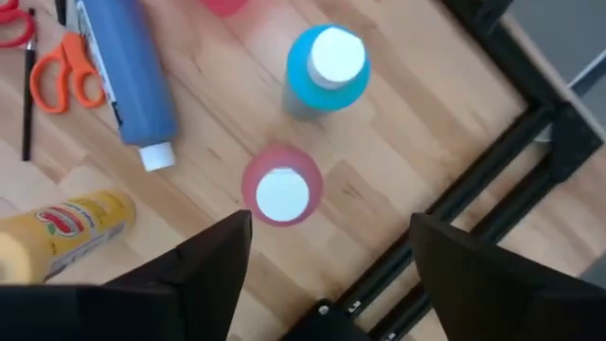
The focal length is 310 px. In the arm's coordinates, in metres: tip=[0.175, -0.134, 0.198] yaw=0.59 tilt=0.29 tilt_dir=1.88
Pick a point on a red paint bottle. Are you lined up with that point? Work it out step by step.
Red paint bottle: pixel (281, 186)
Going straight down, the gripper lands at: (297, 172)
Error right in the image ~ -0.018 m
Error up in the image ~ 0.007 m (measured parallel to the ground, though from here the point appears below the landing spot)
Image right, in the arm's axes = (cos(yaw), sin(yaw)) = (cos(0.59), sin(0.59)) = (0.831, 0.556)
Image up, in the arm's axes = (-sin(yaw), cos(yaw)) = (-0.556, 0.831)
Move = error right * image right + error up * image up = -0.018 * (0.831, 0.556) + 0.007 * (-0.556, 0.831) = (-0.019, -0.004) m
Goal = tip + move = (0.175, -0.134) + (-0.019, -0.004) = (0.156, -0.138) m
Distance to move = sqrt((-0.019)**2 + (-0.004)**2) = 0.019 m
Lined up (within 0.02 m)? 0.019 < 0.02, so yes
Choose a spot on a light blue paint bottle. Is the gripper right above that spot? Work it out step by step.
Light blue paint bottle: pixel (324, 66)
Going straight down, the gripper lands at: (297, 172)
Error right in the image ~ 0.003 m
Error up in the image ~ 0.066 m
Image right, in the arm's axes = (cos(yaw), sin(yaw)) = (cos(0.59), sin(0.59)) = (0.831, 0.556)
Image up, in the arm's axes = (-sin(yaw), cos(yaw)) = (-0.556, 0.831)
Move = error right * image right + error up * image up = 0.003 * (0.831, 0.556) + 0.066 * (-0.556, 0.831) = (-0.034, 0.057) m
Goal = tip + move = (0.175, -0.134) + (-0.034, 0.057) = (0.141, -0.077) m
Distance to move = sqrt((-0.034)**2 + 0.057**2) = 0.066 m
Lined up (within 0.02 m)? 0.066 >= 0.02, so no
